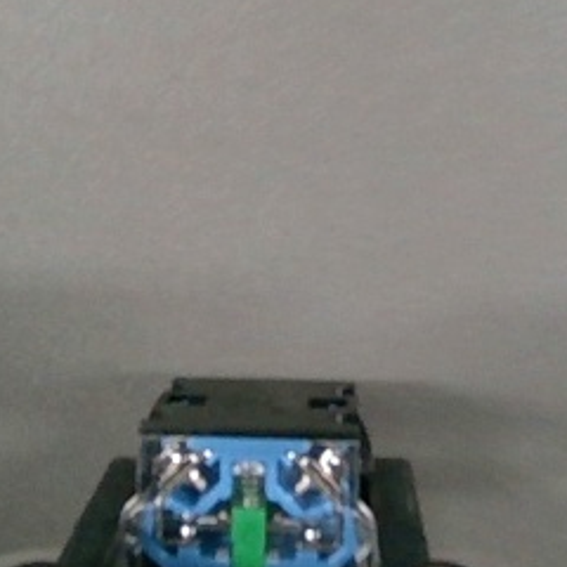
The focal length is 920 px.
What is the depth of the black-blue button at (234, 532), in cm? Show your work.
True size: about 3.8 cm
Edges: (124, 532), (379, 532)
Size in the image = 379 - 124 = 255 px
Depth = focal length * true size / size in the image = 920 * 3.8 / 255 = 13.7 cm
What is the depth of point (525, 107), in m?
0.178
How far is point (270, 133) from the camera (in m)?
0.182
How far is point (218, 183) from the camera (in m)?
0.183
